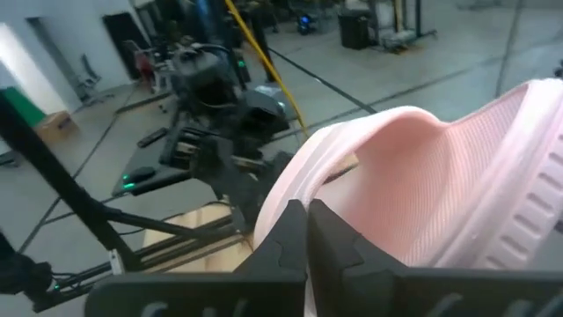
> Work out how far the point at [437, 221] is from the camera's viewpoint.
Close to 11.7 centimetres.
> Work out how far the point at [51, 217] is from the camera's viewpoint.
Close to 312.6 centimetres.
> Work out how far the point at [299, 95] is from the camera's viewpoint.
Close to 405.1 centimetres.
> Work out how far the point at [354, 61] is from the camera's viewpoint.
Close to 462.3 centimetres.
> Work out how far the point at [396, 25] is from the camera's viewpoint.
Close to 452.4 centimetres.
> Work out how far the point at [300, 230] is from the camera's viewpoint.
Close to 7.8 centimetres.
